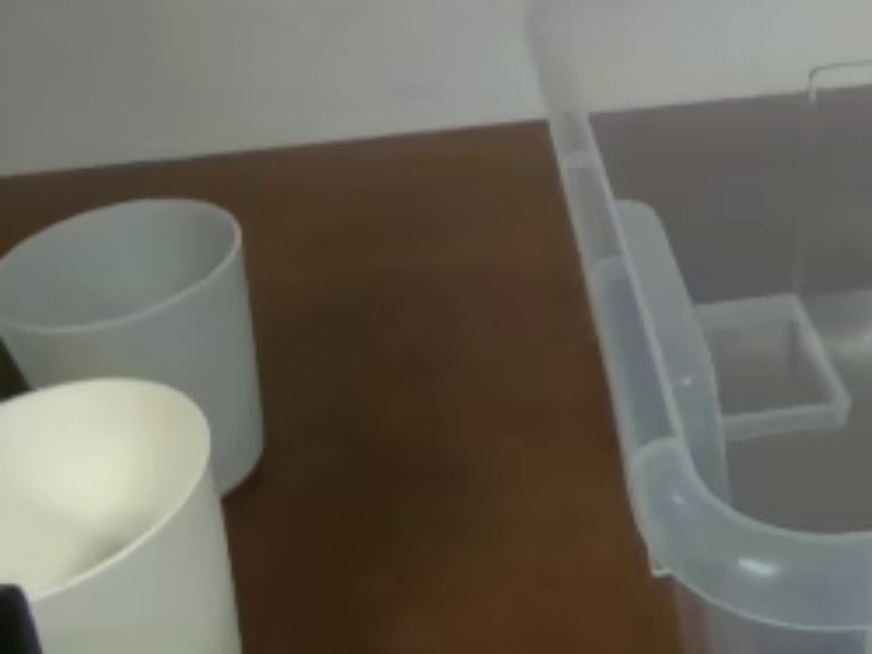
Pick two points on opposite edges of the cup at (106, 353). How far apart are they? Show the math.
Real size ~ 6.6 cm
Endpoints: (18, 363), (251, 338)
Apparent size = sqrt((251 - 18)**2 + (363 - 338)**2) = 234 px
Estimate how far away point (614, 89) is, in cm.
38.8
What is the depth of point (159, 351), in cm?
33.0
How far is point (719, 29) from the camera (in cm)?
38.5
